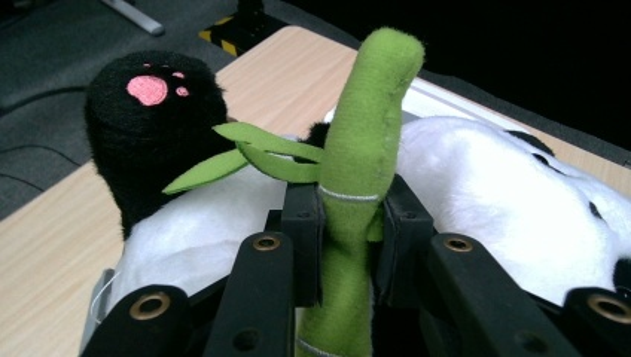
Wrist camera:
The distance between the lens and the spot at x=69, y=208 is thirty-three centimetres.
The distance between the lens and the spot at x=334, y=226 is nine centimetres.
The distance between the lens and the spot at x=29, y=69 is one hundred forty-one centimetres.
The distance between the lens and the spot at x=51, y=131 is one hundred twenty-one centimetres.
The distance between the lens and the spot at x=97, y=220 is thirty-two centimetres.
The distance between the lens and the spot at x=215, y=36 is one hundred sixty-one centimetres.
